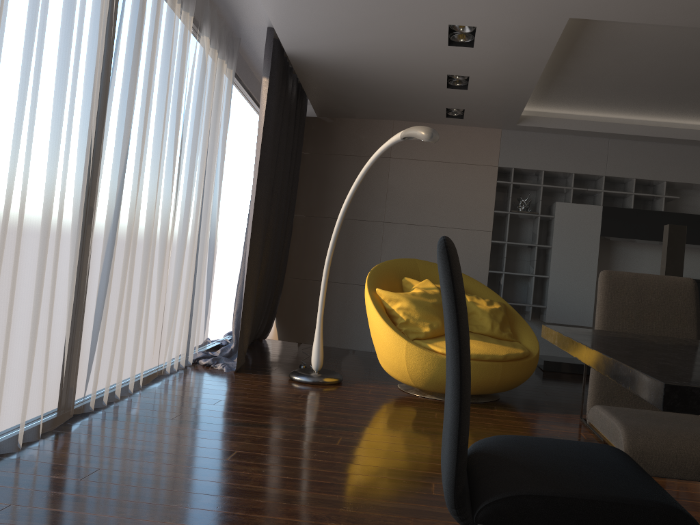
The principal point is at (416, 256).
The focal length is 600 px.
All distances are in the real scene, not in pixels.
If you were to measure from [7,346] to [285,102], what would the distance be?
3650 millimetres

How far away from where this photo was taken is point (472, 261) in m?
6.39

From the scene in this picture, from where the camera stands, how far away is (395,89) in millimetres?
5392

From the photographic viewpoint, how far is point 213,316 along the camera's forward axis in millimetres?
5473

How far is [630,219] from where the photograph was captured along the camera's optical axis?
633cm

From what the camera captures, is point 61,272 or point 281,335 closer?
point 61,272

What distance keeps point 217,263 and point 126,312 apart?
206cm

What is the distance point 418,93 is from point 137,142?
2767 millimetres

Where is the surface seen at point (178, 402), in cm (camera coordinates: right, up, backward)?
(-139, -85, -351)

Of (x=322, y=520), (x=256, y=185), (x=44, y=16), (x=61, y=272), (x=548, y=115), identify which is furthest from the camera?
(x=548, y=115)

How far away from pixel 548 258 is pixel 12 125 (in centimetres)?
522

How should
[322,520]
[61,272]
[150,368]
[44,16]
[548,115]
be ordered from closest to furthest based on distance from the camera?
[322,520] → [44,16] → [61,272] → [150,368] → [548,115]

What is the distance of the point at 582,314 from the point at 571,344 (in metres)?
5.07

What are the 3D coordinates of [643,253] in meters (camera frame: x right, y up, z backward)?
(2.53, 0.04, -6.69)

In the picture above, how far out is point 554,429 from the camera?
3.72 m

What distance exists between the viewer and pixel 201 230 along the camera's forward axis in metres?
4.63

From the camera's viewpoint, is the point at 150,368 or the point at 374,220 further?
the point at 374,220

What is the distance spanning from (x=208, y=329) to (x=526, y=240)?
3466 millimetres

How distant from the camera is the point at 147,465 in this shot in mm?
2440

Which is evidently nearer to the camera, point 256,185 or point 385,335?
point 385,335

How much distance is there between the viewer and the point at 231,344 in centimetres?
498

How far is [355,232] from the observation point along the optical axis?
6501mm

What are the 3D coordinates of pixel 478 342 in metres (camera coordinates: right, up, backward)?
(0.45, -0.62, -4.37)
